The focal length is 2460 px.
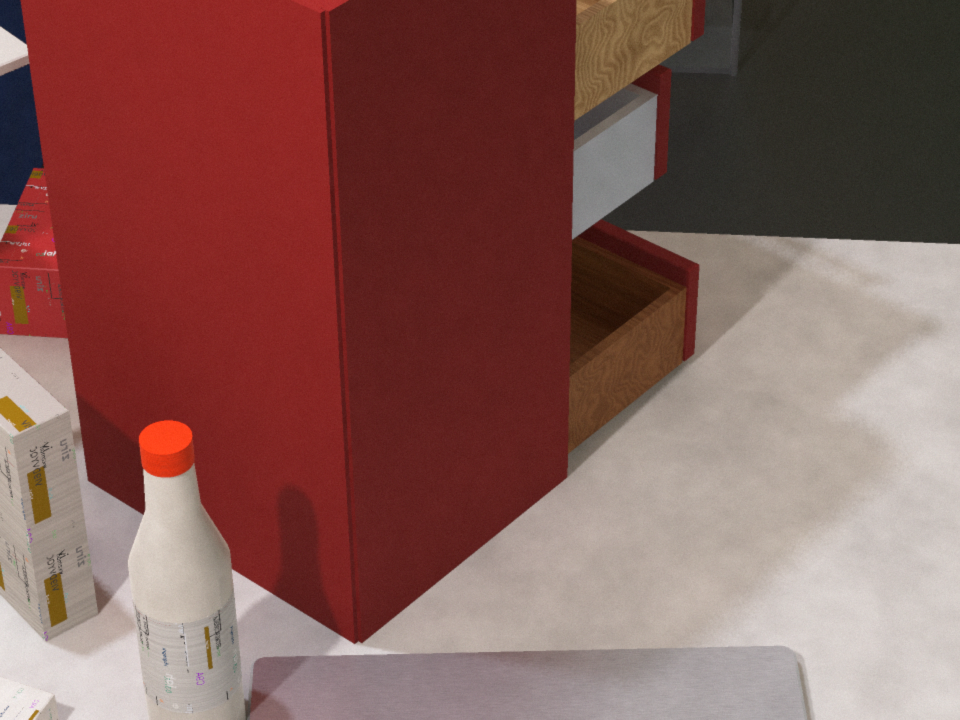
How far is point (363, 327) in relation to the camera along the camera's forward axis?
1439 millimetres

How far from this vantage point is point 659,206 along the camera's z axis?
3.074 m

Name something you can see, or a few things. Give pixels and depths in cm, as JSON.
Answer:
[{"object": "bottle", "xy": [183, 590], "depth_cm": 141.9}]

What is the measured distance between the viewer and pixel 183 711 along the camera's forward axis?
4.852 ft

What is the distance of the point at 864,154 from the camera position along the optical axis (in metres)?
3.163

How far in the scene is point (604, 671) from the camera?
154.4cm

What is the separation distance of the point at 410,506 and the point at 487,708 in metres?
0.138

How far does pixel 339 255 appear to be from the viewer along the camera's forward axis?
139.4cm

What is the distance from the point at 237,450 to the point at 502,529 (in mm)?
207

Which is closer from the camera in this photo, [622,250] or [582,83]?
[582,83]

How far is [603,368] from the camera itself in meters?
1.710

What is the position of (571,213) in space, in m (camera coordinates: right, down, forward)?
(0.058, -0.094, 1.571)

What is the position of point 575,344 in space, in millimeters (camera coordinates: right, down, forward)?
(70, -11, 1813)

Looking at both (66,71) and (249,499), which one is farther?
(249,499)

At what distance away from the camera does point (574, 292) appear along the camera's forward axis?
1.829 meters

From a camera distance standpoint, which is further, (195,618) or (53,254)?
(53,254)

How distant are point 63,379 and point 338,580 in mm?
348

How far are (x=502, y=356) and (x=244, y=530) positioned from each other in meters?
0.204
